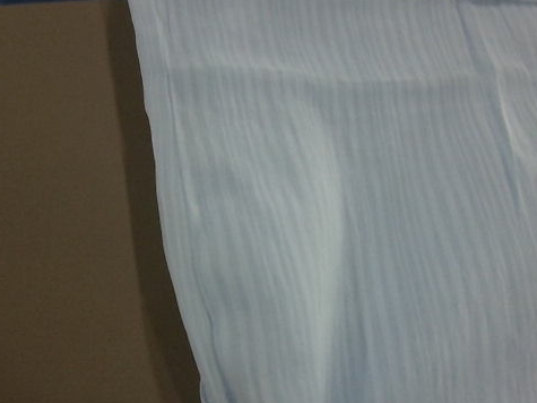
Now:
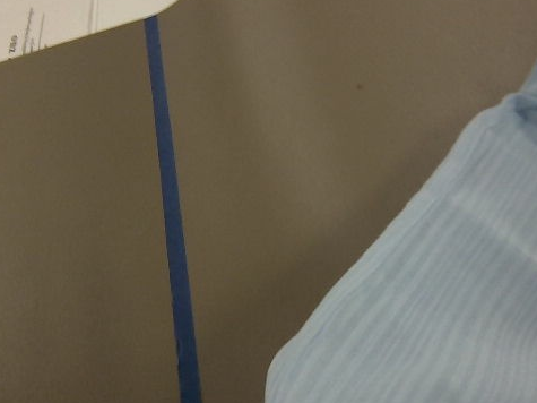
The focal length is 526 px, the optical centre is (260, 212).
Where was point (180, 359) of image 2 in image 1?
out of view
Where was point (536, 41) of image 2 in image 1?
out of view
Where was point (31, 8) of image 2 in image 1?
out of view
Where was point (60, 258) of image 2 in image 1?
out of view
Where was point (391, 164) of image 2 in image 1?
out of view
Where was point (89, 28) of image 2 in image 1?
out of view
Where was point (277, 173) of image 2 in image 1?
out of view
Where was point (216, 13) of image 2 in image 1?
out of view
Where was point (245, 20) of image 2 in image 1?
out of view
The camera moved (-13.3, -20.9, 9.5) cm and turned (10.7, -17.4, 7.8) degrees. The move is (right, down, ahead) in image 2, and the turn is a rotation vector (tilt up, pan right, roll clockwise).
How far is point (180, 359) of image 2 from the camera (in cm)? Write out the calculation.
Same point in image 1: out of view, so can't triangulate
Estimated depth ≈ 25.2 cm
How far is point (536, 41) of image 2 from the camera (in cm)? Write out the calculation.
Same point in image 1: out of view, so can't triangulate
Estimated depth ≈ 30.0 cm
